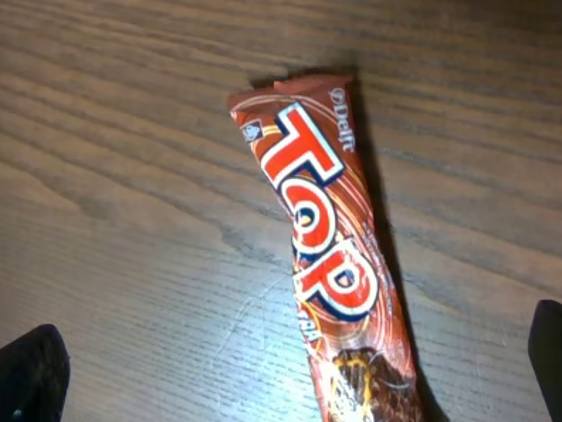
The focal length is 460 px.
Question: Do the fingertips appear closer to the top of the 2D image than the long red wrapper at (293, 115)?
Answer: No.

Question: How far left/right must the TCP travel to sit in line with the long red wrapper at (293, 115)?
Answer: That's 0.3 centimeters to the right.

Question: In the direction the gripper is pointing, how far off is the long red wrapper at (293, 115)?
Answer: It's 10.4 centimeters.

